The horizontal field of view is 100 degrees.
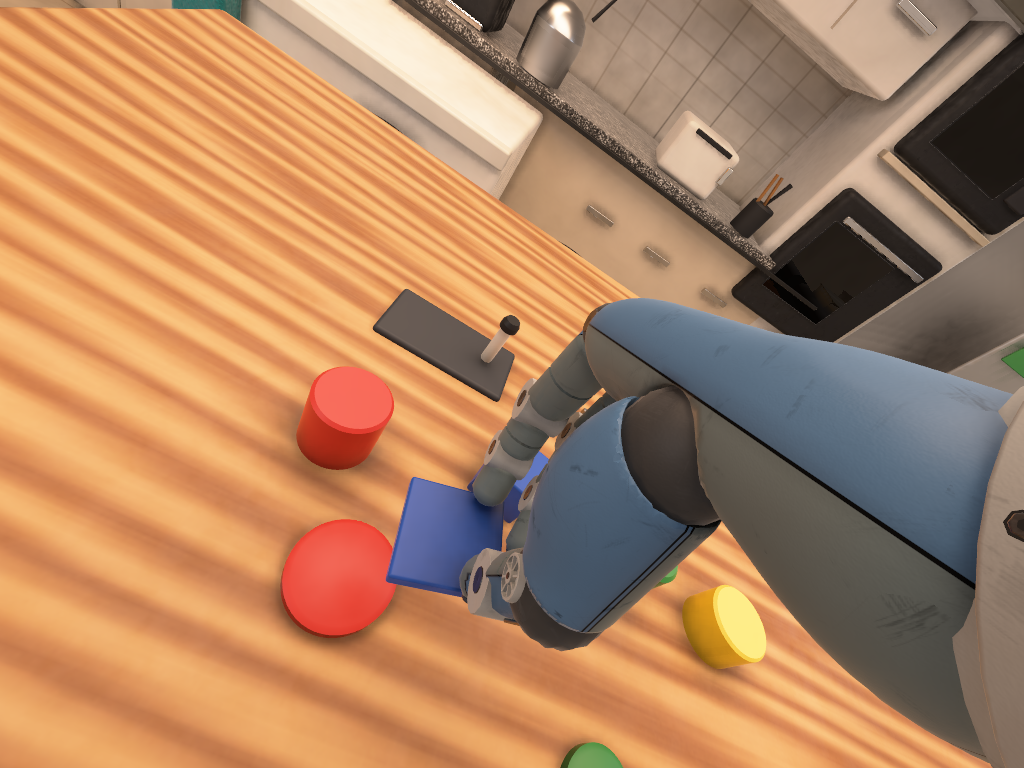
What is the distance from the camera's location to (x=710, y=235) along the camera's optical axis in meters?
2.158

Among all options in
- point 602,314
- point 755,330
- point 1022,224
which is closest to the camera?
point 755,330

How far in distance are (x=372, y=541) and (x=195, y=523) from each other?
127mm

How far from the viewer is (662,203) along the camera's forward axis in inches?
83.13

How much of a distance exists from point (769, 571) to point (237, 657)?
1.112 feet

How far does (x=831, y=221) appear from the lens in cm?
194.3

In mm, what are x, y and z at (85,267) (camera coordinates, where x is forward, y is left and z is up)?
(387, 384, 105)

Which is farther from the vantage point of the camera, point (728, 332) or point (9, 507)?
point (9, 507)

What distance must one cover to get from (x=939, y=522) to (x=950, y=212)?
8.718 feet

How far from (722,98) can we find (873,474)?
2957 mm

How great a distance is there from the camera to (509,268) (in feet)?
2.522

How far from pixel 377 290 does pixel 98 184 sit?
291 mm

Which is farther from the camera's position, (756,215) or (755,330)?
(756,215)

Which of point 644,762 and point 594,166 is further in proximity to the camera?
point 594,166

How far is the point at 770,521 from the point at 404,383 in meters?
0.447

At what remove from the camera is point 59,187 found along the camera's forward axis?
1.380 feet

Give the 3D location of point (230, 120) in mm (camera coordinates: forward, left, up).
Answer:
(618, 405, 379)

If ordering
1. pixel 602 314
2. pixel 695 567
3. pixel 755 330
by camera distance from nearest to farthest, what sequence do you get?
pixel 755 330 < pixel 602 314 < pixel 695 567

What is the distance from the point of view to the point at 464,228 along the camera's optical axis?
2.535 ft

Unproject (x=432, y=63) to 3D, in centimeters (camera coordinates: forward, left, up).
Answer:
(157.9, 29.2, 117.8)

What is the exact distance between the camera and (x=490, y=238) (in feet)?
2.623

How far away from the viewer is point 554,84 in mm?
1871

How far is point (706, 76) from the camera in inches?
89.98
